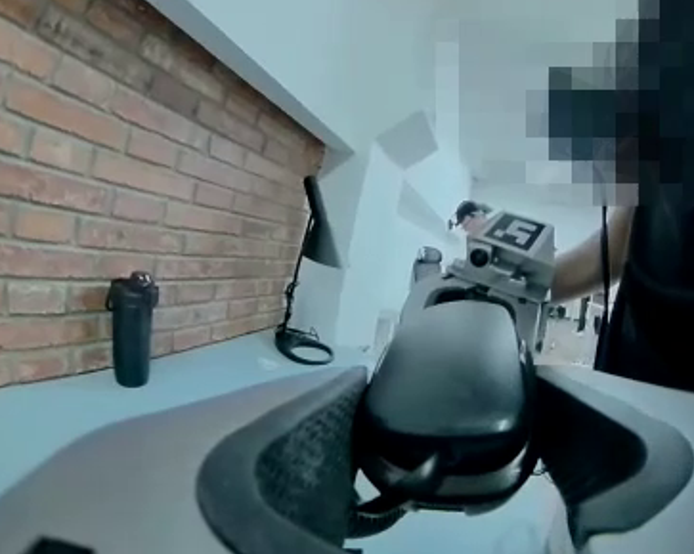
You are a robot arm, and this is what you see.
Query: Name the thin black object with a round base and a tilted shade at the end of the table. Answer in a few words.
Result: a desk lamp
Query: distance camera the spot at pixel <444, 386>
(Unit: cm) A rough figure will do. Don't use digits.
Result: nine centimetres
Query: Range to the point at <415, 423>? (Unit: cm) A rough figure will do. Don't use digits.
Result: nine centimetres
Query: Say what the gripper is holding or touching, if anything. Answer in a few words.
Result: a black, rounded, glossy object
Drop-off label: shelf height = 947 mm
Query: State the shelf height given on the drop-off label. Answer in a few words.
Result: 947 mm
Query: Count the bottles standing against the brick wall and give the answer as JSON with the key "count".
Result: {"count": 1}
Query: Please report the distance between the lens and the point at <281, 245>. (Unit: cm) A rough figure will do. Don't use digits.
Result: one hundred centimetres
